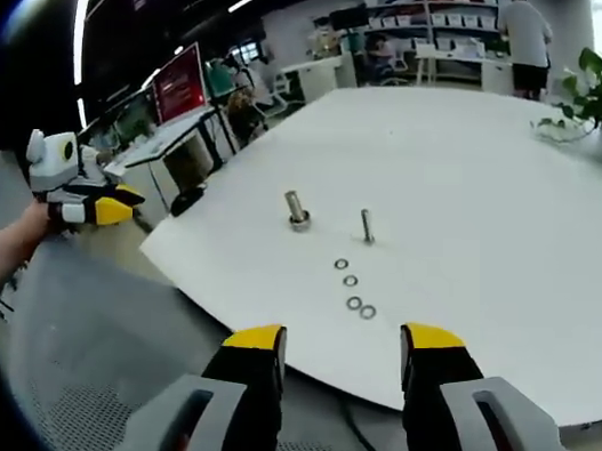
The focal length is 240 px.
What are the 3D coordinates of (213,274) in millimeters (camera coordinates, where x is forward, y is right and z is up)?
(386, -150, -82)

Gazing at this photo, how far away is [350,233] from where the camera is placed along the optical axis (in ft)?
1.182

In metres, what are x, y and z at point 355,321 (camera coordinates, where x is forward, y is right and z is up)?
(0.256, 0.060, -0.110)

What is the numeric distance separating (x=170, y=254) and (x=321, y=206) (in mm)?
339

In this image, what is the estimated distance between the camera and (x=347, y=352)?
0.763 feet

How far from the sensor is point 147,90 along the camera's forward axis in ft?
12.016

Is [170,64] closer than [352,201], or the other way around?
[352,201]

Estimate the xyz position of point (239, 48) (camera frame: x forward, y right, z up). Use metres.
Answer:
(3.982, -1.441, 3.671)

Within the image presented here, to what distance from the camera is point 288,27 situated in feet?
13.247

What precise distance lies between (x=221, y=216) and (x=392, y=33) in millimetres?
5290

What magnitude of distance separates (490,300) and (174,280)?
50.0cm

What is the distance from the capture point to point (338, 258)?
33.1 centimetres

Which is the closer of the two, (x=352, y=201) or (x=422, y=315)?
(x=422, y=315)

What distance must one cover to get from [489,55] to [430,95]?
98.51 inches

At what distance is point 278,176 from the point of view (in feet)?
1.855

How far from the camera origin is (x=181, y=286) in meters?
0.389

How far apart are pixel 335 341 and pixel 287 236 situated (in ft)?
0.644

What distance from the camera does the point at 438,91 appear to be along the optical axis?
2.628 ft

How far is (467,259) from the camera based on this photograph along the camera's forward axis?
257 millimetres

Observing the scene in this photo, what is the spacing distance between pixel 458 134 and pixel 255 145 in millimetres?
632

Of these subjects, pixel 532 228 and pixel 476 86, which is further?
pixel 476 86

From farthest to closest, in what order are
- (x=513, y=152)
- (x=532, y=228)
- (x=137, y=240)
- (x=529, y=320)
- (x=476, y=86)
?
(x=476, y=86) > (x=137, y=240) > (x=513, y=152) > (x=532, y=228) > (x=529, y=320)

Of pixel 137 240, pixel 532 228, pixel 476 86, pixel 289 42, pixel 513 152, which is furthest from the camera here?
pixel 289 42
